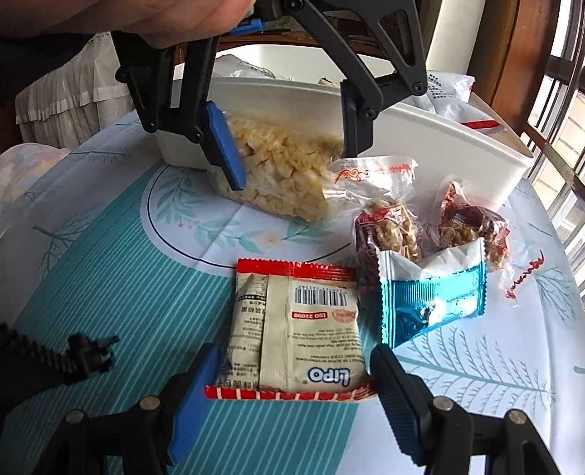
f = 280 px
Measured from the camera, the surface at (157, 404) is 67 millimeters away.
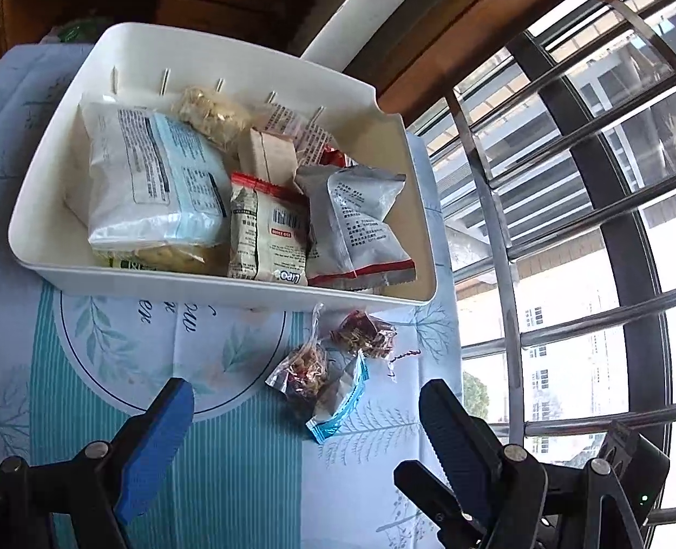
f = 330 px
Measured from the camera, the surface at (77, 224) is 206 millimeters away.
